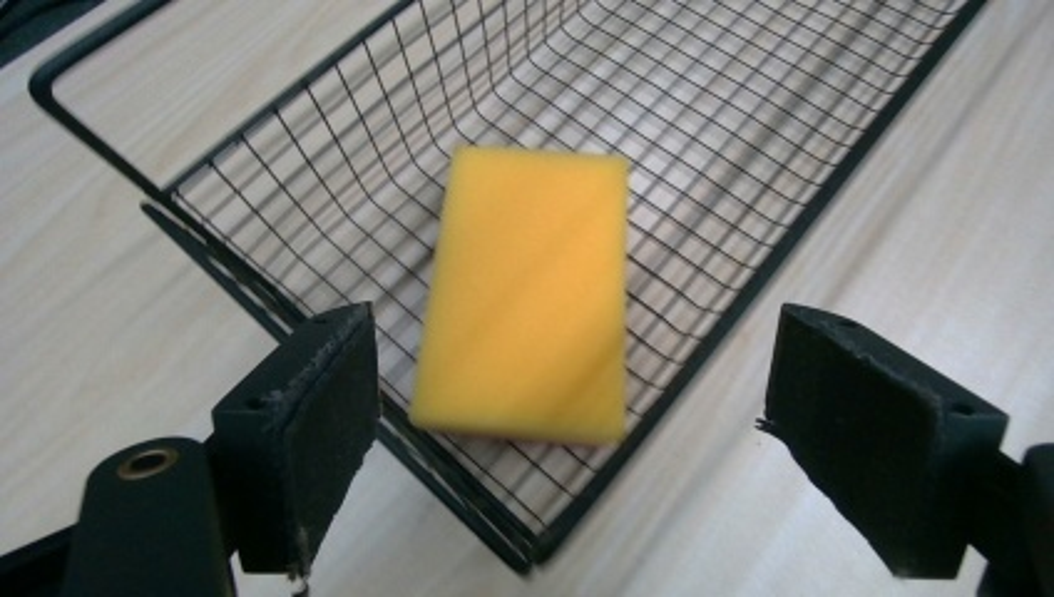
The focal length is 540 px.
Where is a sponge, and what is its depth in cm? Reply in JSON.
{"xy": [528, 292], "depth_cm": 18.4}
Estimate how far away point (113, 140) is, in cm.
25.4
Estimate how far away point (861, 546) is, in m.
0.186
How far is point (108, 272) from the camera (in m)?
0.230
